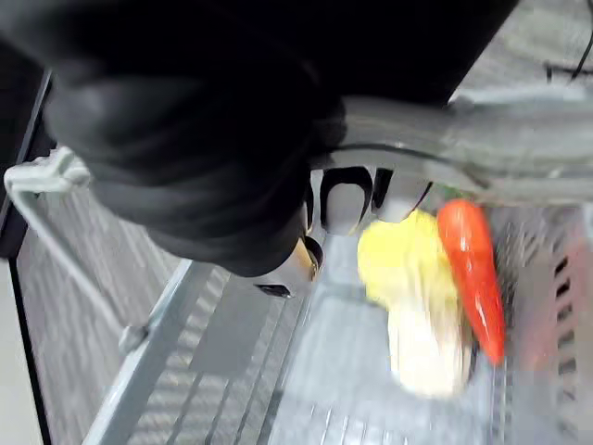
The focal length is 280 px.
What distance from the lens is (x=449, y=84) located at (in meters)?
0.059

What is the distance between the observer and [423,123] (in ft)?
0.201

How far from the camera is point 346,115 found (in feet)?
0.202

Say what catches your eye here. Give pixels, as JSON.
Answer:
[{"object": "orange-red carrot", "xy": [473, 270]}]

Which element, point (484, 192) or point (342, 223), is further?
point (342, 223)

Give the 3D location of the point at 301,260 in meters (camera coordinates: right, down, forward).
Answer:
(0.004, 0.009, 0.090)

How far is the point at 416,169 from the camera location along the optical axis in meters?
0.068

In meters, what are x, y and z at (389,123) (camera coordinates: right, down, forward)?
(0.022, -0.024, 0.062)

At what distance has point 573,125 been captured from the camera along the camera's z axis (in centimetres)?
5.5

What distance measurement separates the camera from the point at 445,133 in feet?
0.201

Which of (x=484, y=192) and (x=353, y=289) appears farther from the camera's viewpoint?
(x=353, y=289)

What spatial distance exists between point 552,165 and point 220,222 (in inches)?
2.80

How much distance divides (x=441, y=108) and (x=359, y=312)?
268 millimetres

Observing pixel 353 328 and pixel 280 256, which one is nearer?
pixel 280 256

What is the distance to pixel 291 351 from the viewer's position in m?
0.309

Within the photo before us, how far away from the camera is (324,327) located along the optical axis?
30.8cm
